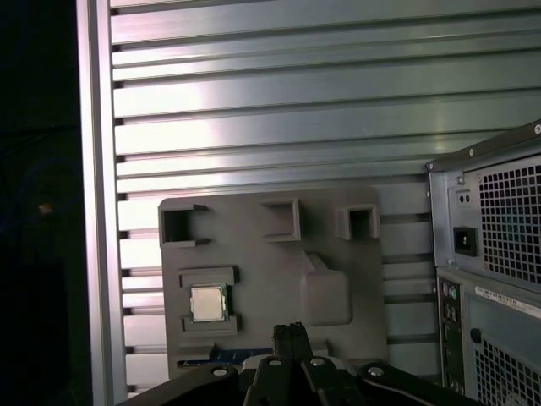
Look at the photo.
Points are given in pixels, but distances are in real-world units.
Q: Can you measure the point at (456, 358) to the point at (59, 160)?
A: about 139.1 cm
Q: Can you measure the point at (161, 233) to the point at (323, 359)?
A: about 22.2 cm
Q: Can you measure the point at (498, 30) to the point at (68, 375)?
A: about 153.1 cm
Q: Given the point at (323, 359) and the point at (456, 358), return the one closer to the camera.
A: the point at (323, 359)
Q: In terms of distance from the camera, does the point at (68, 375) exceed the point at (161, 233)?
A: yes
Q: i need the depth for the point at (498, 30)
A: about 33.4 cm
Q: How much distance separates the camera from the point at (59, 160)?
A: about 124.8 cm
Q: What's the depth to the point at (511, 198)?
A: about 22.6 cm
